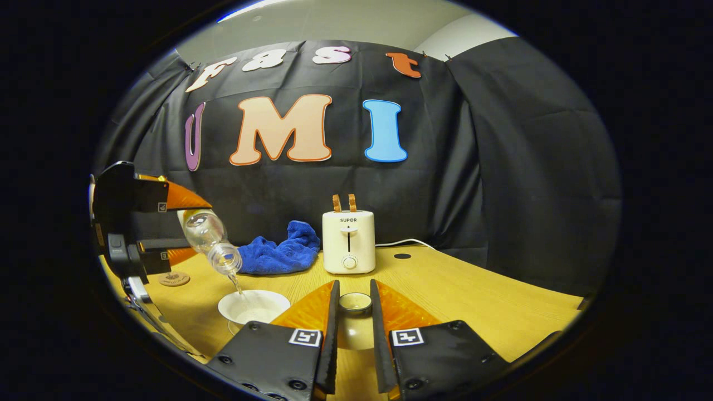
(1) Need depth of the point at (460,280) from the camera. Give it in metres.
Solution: 0.32 metres
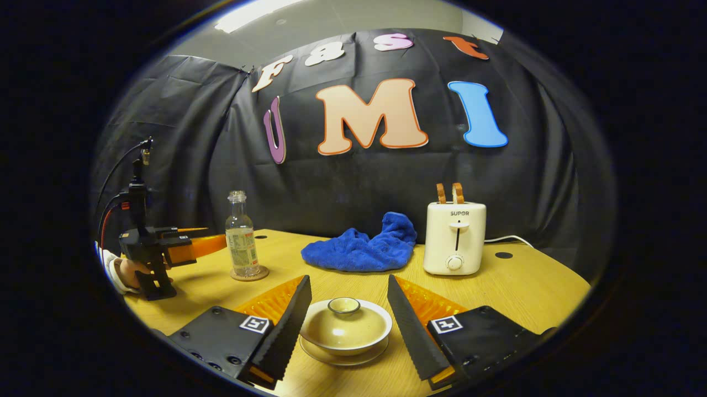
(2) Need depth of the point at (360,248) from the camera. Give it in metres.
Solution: 0.43 metres
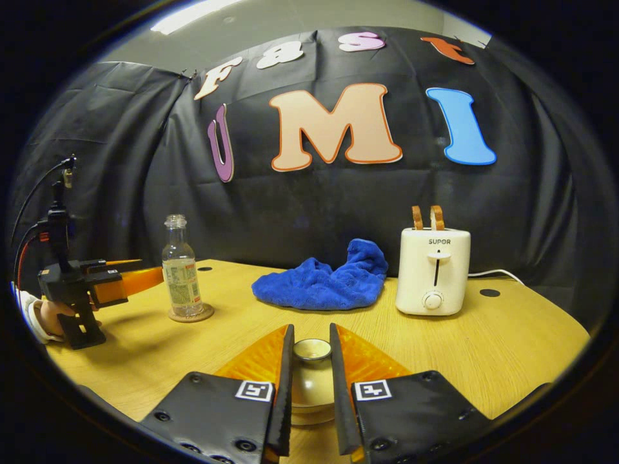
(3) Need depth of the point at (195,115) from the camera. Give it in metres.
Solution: 0.72 metres
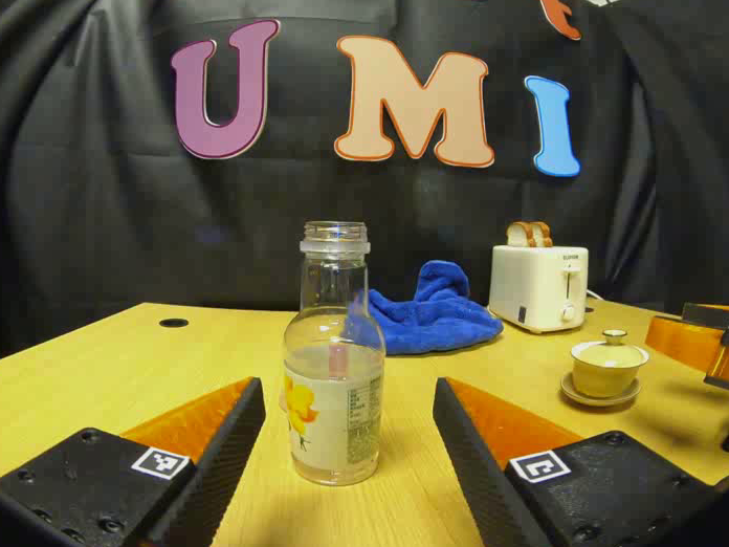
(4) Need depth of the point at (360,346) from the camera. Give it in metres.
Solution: 0.17 metres
